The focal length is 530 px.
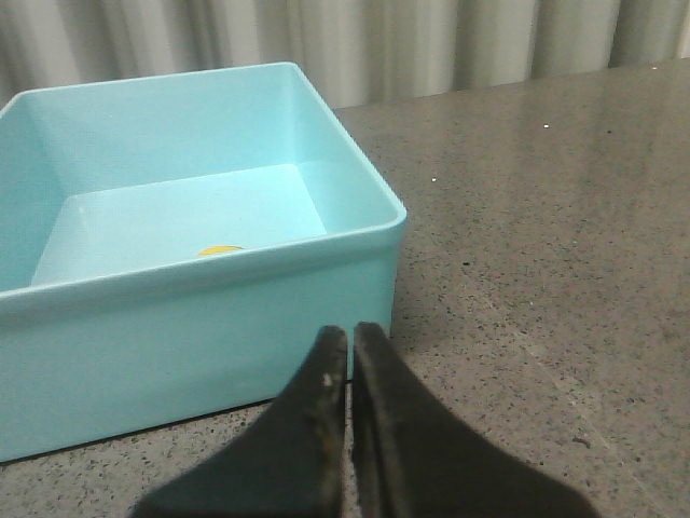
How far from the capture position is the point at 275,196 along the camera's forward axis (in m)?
0.484

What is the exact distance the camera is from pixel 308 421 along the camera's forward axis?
0.072 m

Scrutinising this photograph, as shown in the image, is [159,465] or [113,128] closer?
[159,465]

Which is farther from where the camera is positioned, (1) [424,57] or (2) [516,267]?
(1) [424,57]

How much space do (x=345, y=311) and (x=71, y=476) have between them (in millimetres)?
154

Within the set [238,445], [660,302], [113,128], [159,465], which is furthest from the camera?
[113,128]

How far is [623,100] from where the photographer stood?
69.6 cm

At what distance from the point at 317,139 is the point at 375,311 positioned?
201 millimetres

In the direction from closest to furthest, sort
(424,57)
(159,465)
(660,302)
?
(159,465)
(660,302)
(424,57)

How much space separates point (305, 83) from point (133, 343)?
0.897 ft

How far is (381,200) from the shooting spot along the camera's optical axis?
0.281 metres

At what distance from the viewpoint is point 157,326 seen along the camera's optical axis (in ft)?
0.781

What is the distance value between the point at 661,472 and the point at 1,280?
0.384 meters

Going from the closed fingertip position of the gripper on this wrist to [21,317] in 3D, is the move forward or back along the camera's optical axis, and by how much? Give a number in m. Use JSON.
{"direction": "forward", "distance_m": 0.102}

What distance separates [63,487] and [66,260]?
199mm

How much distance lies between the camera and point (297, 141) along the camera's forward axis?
521mm

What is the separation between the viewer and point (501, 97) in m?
0.722

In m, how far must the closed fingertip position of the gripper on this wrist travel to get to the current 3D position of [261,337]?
0.147

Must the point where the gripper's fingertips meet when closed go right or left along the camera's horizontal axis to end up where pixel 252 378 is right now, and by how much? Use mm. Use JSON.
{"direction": "left", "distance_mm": 47}

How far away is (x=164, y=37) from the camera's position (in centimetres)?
60.0

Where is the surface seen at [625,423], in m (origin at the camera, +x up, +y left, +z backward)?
(-0.094, -0.142, -0.272)

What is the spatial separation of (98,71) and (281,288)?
49.6cm

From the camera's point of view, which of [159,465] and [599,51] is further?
[599,51]

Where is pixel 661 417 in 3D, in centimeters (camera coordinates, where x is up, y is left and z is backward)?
(-9.2, -16.1, -27.4)

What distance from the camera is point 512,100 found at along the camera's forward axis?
2.335 feet

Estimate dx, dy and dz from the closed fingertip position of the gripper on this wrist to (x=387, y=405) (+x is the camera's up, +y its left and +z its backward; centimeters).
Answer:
(0.9, -0.6, 3.9)

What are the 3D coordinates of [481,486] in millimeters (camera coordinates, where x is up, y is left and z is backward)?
(-26, -14, -55)
